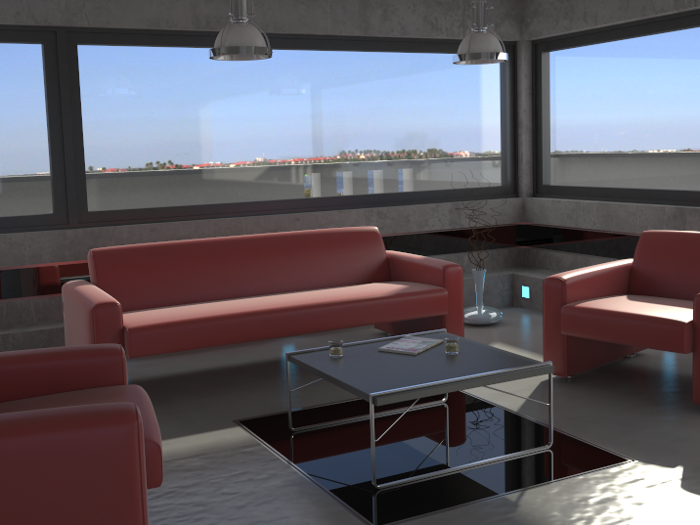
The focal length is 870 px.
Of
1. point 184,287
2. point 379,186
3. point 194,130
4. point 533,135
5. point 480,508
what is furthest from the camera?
point 533,135

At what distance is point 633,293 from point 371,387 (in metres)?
2.60

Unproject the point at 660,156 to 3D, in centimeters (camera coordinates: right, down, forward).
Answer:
(254, -86, 708)

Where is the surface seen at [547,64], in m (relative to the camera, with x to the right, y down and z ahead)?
(1.87, -1.88, 8.17)

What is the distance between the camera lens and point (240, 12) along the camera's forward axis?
205 inches

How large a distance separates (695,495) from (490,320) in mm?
3476

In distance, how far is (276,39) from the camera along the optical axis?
23.4 ft

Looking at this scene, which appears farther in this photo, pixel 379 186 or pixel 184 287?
pixel 379 186

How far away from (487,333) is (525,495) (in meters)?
3.19

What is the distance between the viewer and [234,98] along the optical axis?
279 inches

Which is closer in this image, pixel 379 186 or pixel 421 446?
pixel 421 446

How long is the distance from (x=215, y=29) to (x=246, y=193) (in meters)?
1.34

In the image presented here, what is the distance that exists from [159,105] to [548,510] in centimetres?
456

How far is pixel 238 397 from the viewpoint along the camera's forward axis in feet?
17.6

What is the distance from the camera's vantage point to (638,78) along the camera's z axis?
7201mm

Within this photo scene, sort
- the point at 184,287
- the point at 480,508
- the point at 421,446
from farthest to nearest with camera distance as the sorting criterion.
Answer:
the point at 184,287
the point at 421,446
the point at 480,508

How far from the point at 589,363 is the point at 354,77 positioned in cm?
336

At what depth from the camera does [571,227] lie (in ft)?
25.7

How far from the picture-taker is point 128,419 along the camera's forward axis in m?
2.88

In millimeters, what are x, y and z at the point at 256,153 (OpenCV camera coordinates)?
(-781, -916, 7224)

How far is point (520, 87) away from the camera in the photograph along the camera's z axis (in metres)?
8.27

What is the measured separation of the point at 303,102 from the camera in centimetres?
737

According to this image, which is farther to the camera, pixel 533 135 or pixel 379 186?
pixel 533 135
